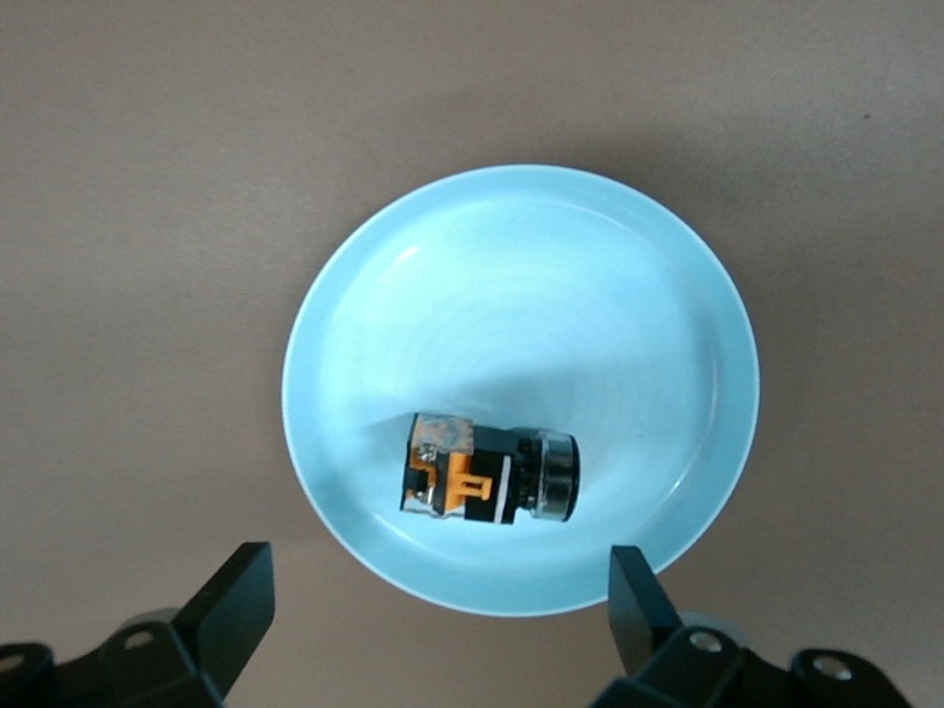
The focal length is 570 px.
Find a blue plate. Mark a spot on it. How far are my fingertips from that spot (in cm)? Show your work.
Where the fingertips would meet: at (440, 576), depth ≈ 16.4 cm
Blue plate: at (533, 295), depth ≈ 22.4 cm
Forward = object depth - fingertip depth = 22.4 - 16.4 = 6.0 cm
Right of the fingertips ≈ 3.2 cm
Down from the fingertips ≈ -8.8 cm
Distance = √(forward² + right² + down²) = √(6.0² + 3.2² + (-8.8)²) = 11.1 cm
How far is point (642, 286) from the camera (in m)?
0.221
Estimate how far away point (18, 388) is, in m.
0.241
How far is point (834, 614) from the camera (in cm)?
27.1
